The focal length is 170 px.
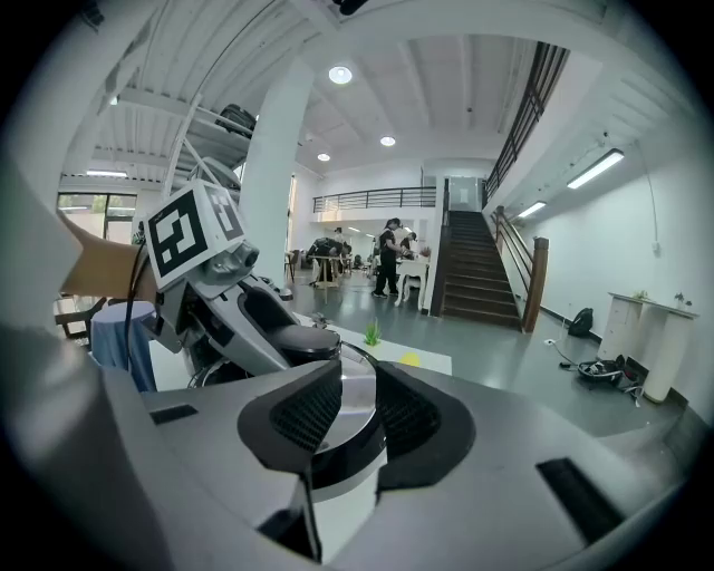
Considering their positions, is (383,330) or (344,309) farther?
(344,309)

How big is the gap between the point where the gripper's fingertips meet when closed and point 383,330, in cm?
183.1

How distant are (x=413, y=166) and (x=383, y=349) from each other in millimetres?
7579

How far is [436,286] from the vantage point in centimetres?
224.1

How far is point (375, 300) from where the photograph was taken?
2991 mm

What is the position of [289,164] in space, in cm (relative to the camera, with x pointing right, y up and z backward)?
(-47.7, 77.5, -96.6)

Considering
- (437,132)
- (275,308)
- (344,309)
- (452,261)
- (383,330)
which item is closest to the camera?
(275,308)

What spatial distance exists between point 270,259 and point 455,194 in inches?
282.74

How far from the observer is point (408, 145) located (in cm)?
565.1

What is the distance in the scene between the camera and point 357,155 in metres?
6.513

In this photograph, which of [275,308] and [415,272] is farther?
[415,272]

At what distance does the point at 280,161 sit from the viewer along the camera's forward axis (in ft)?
3.003

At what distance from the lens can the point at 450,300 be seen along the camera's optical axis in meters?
2.457

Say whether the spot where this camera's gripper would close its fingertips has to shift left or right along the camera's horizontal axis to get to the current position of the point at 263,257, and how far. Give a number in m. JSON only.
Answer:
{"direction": "left", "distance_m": 0.596}

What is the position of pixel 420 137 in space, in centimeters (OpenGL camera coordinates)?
(238.6, 563.2, -535.7)

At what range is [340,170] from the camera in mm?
7019

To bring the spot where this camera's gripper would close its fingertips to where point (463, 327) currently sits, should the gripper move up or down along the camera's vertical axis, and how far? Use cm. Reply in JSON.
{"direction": "down", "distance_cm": 56.5}

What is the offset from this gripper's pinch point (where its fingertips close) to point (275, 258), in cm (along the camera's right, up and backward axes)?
(-54.8, 18.8, -92.2)

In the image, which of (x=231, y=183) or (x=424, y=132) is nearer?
(x=231, y=183)

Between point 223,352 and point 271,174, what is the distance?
45.67 inches

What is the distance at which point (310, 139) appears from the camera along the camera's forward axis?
18.656ft

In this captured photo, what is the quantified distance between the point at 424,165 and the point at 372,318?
673.1 centimetres

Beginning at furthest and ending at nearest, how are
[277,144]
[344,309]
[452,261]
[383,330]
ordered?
[452,261] → [344,309] → [383,330] → [277,144]

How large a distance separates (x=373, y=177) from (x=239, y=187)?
22.289 feet

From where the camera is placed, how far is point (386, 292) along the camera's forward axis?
3.437 m

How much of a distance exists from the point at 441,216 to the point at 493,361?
1858mm

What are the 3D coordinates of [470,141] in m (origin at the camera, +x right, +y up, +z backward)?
(4.094, 5.134, -4.550)
